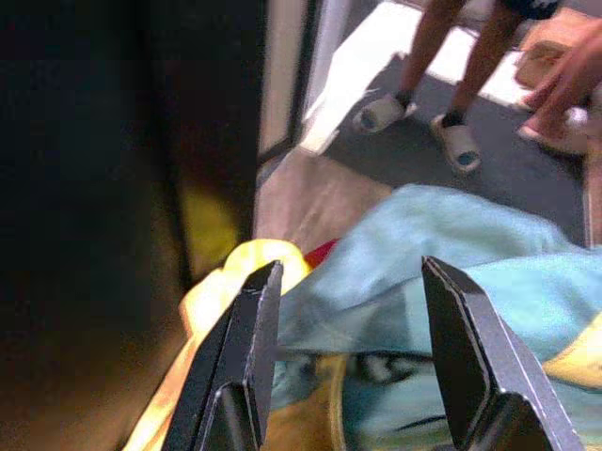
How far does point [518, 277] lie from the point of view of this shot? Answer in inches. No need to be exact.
Approximately 5 in.
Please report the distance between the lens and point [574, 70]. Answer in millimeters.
Approximately 1221 mm.
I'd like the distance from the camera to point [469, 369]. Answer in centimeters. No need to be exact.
Approximately 8 cm.
